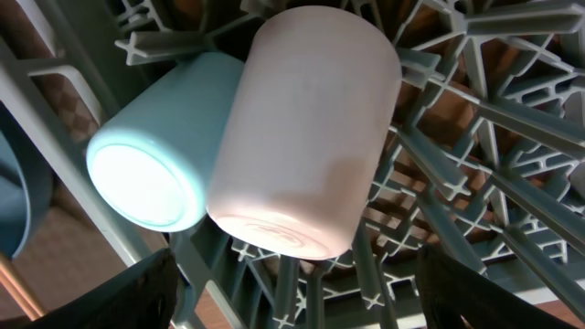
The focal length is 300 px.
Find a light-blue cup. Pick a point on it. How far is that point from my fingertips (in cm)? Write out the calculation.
Where the fingertips would meet: at (289, 272), depth ≈ 9.5 cm
Light-blue cup: at (153, 147), depth ≈ 11.5 cm
Ahead = object depth - fingertip depth = 11.5 - 9.5 = 2.0 cm
Right of the fingertips ≈ -5.3 cm
Down from the fingertips ≈ -4.1 cm
Straight-line distance = √(ahead² + right² + down²) = √(2.0² + (-5.3)² + (-4.1)²) = 7.0 cm
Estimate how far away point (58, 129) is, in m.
0.13
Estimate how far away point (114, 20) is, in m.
0.18
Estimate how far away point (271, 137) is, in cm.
10.5
